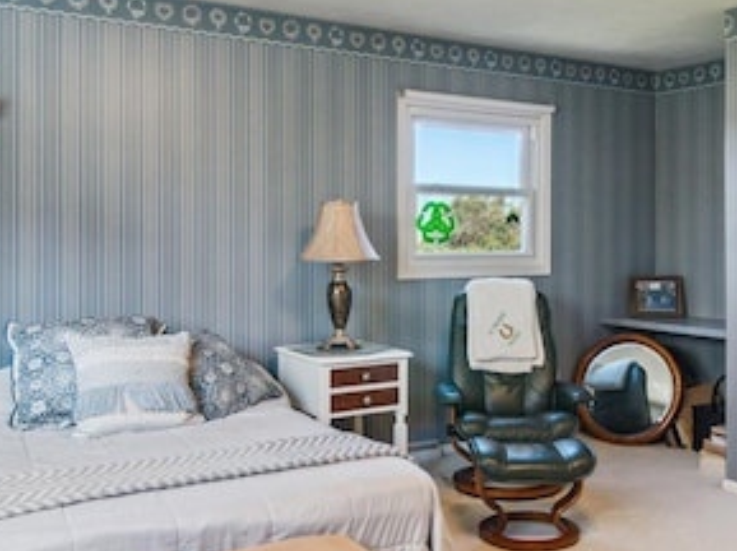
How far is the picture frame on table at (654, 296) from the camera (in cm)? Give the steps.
Endpoints: (629, 296), (685, 296)
Physical size ~ 39.5 cm
Size in the image = 685 - 629 = 56 px
Focal length ~ 850 px
Distance = focal length * physical size / size in the image = 850 * 39.5 / 56 = 599.6 cm
